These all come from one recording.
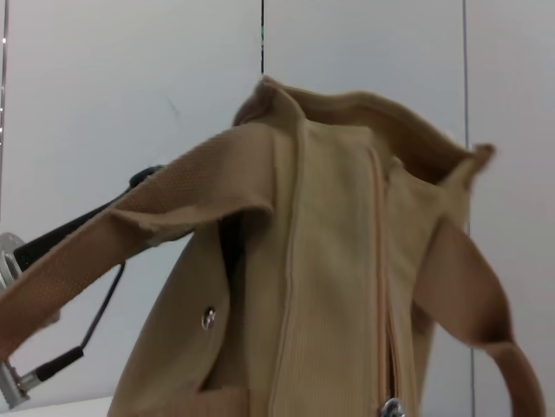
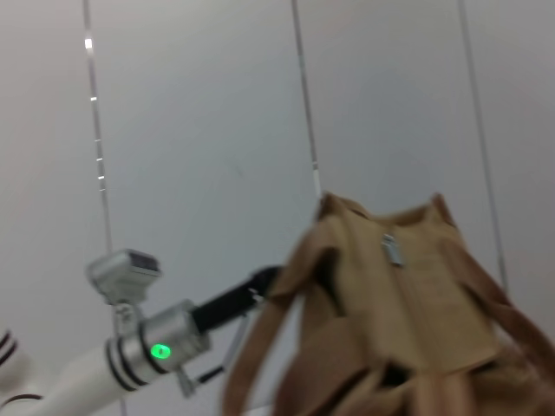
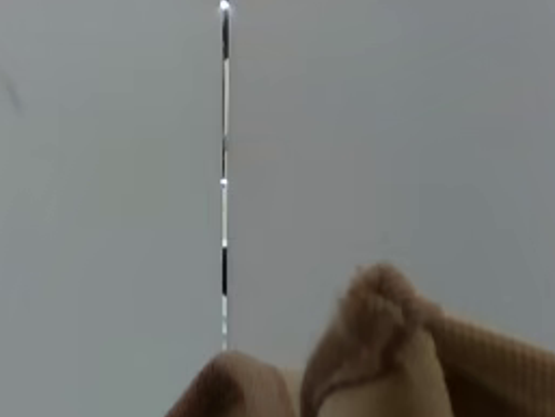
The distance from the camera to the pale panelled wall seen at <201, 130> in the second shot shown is 91.4 cm.
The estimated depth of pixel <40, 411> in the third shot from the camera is 80.1 cm.
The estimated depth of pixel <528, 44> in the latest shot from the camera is 73.6 cm.
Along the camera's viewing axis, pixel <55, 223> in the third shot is 80.6 cm out.
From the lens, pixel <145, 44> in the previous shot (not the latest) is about 91.0 cm away.
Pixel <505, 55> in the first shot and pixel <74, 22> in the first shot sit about 59.0 cm from each other.
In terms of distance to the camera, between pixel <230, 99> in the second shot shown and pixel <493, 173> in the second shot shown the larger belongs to pixel <230, 99> in the second shot shown.
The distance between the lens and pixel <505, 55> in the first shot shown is 69.7 cm.
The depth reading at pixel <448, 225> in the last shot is 73.4 cm.
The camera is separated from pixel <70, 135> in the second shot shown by 87.6 cm.
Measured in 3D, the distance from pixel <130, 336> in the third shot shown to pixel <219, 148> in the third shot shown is 12.8 cm.
